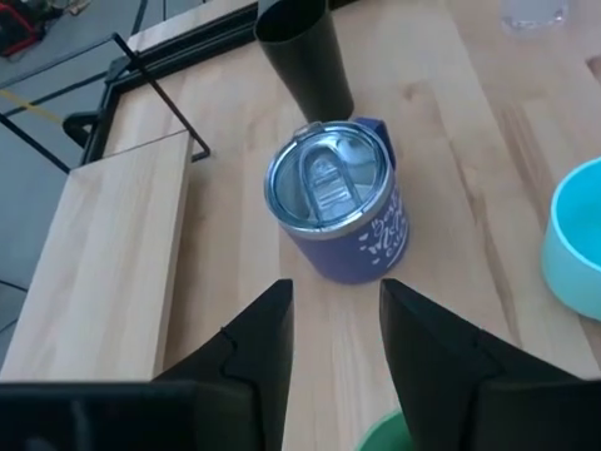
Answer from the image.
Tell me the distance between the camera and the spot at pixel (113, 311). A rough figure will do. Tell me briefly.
Looks like 40 centimeters.
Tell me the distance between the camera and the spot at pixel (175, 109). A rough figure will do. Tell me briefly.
Looks like 48 centimeters.
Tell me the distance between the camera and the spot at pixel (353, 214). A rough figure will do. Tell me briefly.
Looks like 28 centimeters.
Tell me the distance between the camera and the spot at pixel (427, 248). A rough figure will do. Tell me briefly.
Looks like 36 centimeters.
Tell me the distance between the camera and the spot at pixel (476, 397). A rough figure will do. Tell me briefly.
Looks like 6 centimeters.
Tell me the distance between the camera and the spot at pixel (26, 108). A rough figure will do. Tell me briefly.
Looks like 269 centimeters.
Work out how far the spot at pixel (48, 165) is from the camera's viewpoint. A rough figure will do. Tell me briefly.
230 centimeters or so.
